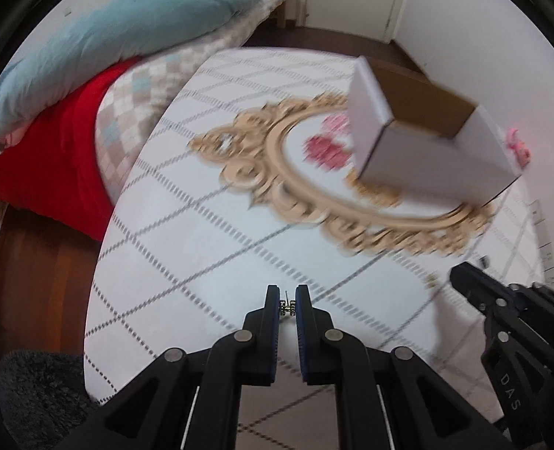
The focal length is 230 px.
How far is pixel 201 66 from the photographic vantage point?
0.941ft

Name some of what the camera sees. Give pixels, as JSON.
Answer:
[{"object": "small gold earring", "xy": [287, 308]}, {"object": "red blanket", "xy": [55, 159]}]

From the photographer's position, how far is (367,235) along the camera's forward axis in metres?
0.168

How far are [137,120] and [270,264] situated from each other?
0.823 ft

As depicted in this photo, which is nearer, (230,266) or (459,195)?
(230,266)

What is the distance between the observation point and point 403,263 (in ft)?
0.519

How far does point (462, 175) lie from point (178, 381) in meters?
0.241

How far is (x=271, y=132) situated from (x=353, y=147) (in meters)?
0.083

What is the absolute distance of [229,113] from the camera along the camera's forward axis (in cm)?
22.6

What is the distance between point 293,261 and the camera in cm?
15.9

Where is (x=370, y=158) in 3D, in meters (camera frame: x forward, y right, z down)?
(0.160, 0.073, -0.053)

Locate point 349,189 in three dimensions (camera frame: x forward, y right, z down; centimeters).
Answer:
(18.5, 6.2, -3.0)

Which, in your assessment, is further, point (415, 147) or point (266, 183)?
point (266, 183)

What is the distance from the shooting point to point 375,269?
156 millimetres

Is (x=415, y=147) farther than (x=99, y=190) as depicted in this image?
No

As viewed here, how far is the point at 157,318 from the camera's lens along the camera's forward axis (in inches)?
5.41

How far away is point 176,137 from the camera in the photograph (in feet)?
0.692

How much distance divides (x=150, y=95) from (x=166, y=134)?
0.105m
